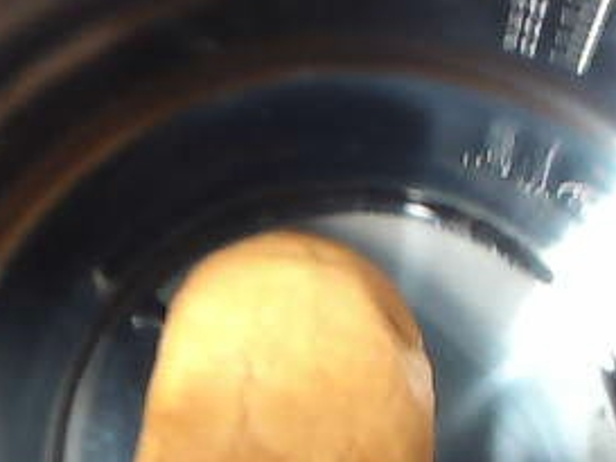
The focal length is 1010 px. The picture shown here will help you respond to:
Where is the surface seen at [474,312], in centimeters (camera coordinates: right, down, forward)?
(4.1, 2.0, 25.5)

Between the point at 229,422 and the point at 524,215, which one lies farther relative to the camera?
the point at 524,215

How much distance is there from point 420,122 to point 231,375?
88 mm

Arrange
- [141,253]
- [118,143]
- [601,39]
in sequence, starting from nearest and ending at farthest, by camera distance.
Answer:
[601,39] < [118,143] < [141,253]

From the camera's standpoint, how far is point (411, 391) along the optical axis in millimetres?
173

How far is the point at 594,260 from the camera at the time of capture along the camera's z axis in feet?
0.772

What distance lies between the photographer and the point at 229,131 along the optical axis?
23.4 centimetres

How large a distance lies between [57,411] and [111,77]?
84 mm

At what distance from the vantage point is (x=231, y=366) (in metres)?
0.170

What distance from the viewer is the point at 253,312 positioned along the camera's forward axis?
0.572 ft

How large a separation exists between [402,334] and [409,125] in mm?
70

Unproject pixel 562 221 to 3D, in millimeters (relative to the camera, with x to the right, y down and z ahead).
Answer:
(58, -2, 236)

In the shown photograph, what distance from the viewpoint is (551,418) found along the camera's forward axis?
0.804 feet

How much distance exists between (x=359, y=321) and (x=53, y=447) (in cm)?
10.0

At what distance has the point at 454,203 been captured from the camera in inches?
9.81

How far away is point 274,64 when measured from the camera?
0.221 m

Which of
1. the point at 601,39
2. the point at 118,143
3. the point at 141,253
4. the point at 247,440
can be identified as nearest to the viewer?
the point at 247,440

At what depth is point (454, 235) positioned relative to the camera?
255mm

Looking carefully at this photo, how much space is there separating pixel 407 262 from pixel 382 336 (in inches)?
3.44

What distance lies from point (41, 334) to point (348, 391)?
0.322ft

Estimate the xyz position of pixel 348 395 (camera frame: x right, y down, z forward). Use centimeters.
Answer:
(0.7, 2.7, 16.7)

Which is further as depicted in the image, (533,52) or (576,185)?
(576,185)

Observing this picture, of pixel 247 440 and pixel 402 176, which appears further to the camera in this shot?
pixel 402 176
